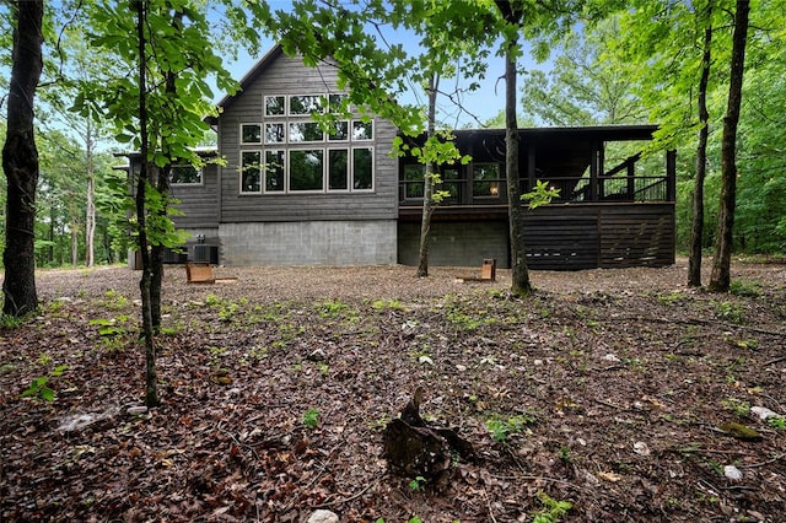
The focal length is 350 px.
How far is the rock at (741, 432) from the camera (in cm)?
245.9
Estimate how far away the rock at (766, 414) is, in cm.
267.5
